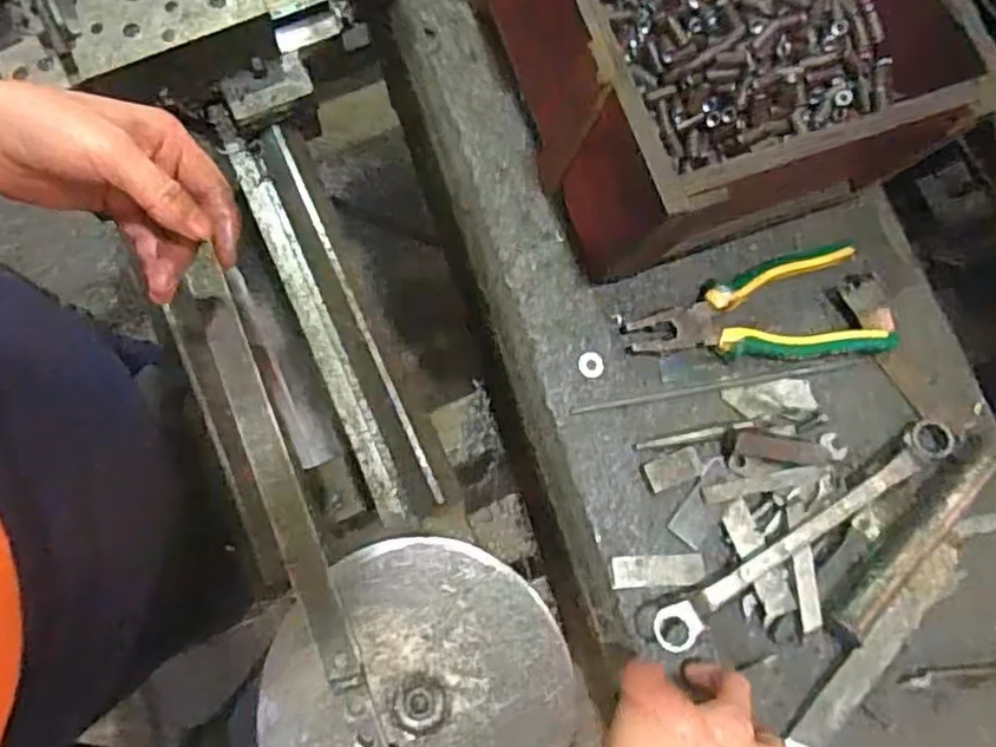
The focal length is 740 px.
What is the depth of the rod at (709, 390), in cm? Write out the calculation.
Edge pixels: (588, 402), (837, 373)
Actual size across the line of sight ≈ 18.1 cm
Apparent size = √((837 − 588)² + (402 − 373)²) = 251 px
Distance = focal length × actual size / apparent size = 740 × 18.1 / 251 = 53.4 cm
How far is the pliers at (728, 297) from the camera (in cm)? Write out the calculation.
Edge pixels: (620, 330), (889, 311)
Actual size across the line of sight ≈ 19.7 cm
Apparent size = √((889 − 620)² + (330 − 311)²) = 270 px
Distance = focal length × actual size / apparent size = 740 × 19.7 / 270 = 54.0 cm
